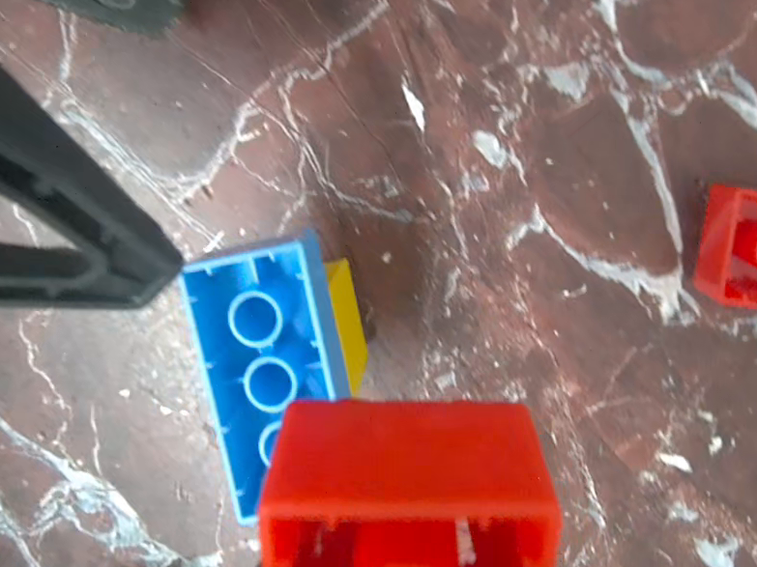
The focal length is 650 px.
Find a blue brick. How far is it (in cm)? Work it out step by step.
Location: (257, 350)
Opposite edges: (210, 394), (347, 361)
Span in the image = √((347 - 210)² + (394 - 361)²) = 141 px
True span ≈ 3.5 cm
Distance = focal length · true span / span in the image = 650 · 3.5 / 141 = 16.1 cm
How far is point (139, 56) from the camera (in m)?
0.214
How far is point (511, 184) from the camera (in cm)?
21.3
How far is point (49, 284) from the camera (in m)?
0.113
